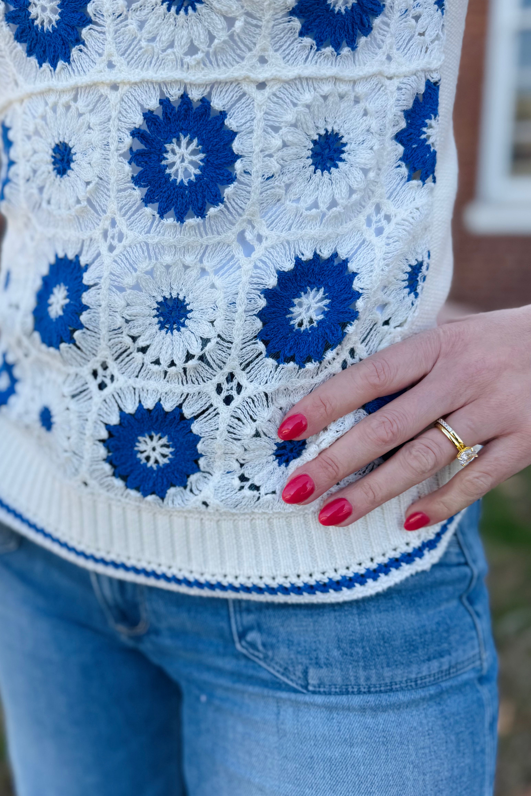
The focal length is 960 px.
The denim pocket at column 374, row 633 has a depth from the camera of 52.3 cm.
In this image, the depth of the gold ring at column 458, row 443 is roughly 51.6 cm.
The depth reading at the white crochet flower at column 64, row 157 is 50.9 cm.
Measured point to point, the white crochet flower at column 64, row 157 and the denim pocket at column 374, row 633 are 30.6 cm apart.
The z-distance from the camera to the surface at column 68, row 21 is 48.8 cm.
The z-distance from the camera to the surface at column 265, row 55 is 47.7 cm.
